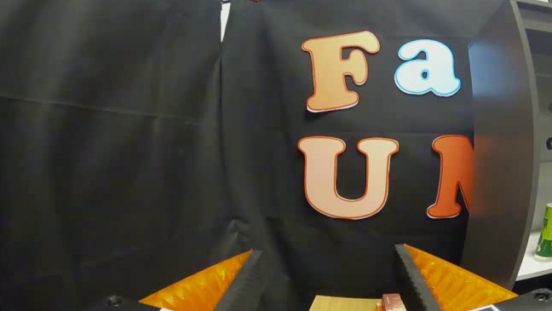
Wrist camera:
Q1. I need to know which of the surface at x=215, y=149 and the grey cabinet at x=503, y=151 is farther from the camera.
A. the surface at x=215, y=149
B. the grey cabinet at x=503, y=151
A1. A

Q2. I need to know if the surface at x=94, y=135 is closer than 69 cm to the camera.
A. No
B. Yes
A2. B

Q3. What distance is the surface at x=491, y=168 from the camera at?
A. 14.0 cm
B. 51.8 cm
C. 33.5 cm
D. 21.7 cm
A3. B

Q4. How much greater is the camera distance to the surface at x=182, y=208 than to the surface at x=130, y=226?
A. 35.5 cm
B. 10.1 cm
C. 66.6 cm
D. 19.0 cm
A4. D

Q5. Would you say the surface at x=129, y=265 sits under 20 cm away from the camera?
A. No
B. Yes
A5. A

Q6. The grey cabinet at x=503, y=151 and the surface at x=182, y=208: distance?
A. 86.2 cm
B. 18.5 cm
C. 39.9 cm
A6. A

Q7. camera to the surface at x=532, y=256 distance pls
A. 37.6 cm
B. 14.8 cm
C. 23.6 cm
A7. A

